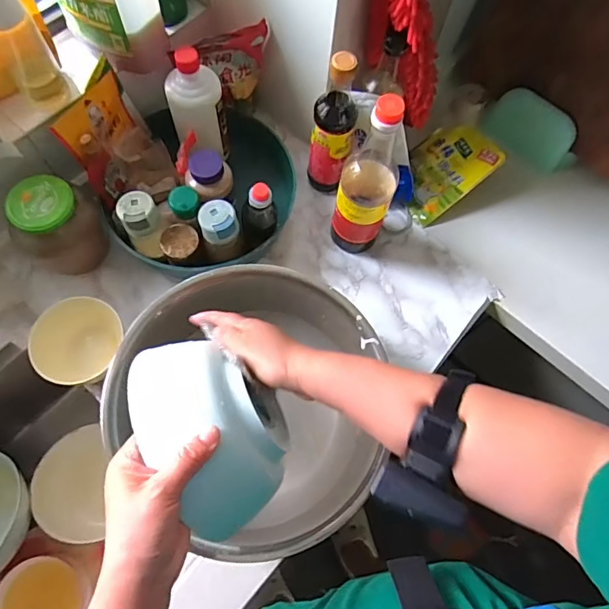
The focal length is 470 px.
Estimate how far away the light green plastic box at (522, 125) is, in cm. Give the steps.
Edge pixels: (490, 105), (575, 161)
Real size: about 17.8 cm
Apparent size = sqrt((575 - 490)^2 + (161 - 105)^2) = 102 px
Depth = focal length * real size / apparent size = 470 * 17.8 / 102 = 82.0 cm
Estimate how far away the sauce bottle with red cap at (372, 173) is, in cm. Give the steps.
Edge pixels: (397, 94), (345, 250)
Real size: about 22.3 cm
Apparent size = sqrt((397 - 345)^2 + (250 - 94)^2) = 164 px
Depth = focal length * real size / apparent size = 470 * 22.3 / 164 = 63.9 cm
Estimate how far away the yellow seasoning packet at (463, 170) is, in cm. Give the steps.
Edge pixels: (412, 216), (497, 145)
Real size: about 18.5 cm
Apparent size = sqrt((497 - 412)^2 + (216 - 145)^2) = 111 px
Depth = focal length * real size / apparent size = 470 * 18.5 / 111 = 78.3 cm
